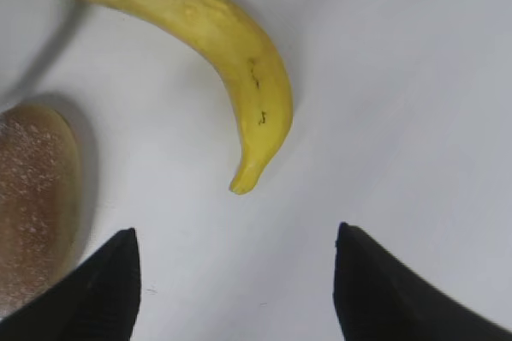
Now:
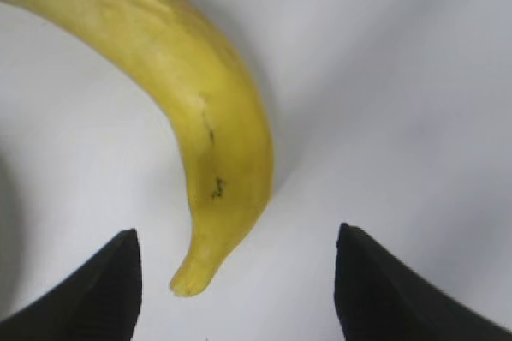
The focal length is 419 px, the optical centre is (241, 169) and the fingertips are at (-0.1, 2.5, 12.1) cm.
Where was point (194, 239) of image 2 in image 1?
[245, 154]
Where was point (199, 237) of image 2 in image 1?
[249, 152]
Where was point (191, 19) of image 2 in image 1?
[239, 12]
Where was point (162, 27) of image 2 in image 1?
[223, 19]
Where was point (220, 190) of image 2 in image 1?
[264, 119]
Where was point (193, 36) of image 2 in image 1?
[242, 23]
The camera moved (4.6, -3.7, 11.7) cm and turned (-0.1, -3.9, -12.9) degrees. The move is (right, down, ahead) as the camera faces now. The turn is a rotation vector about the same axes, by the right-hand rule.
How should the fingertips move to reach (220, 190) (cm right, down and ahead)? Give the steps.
Same point in image 1: (264, 119)
Lens distortion: small
Without the rotation = (264, 119) rotated by (0.1, 3.9, 12.9) degrees = (303, 128)
Disparity in x = 303 - 220 = 83 px
Pixels from centre = 303 - 241 = 62 px
Depth = (focal length · move right - pixels from centre · move ahead) / disparity = (419 · 4.6 - 62 · 11.7) / 83 = (1927.4 - 725.4) / 83 = 1202 / 83 = 14.5 cm
Right of the camera = (x - centre x) · depth / focal length = (220 - 241) · 14.5 / 419 = -0.7 cm
Down from the camera = (y - centre y) · depth / focal length = (190 - 169) · 14.5 / 419 = 0.7 cm
Offset = (right, down, depth) - fingertips = (-0.7, 0.7, 14.5) - (-0.1, 2.5, 12.1) = (-0.6, -1.8, 2.4) cm
Between the fingers? no
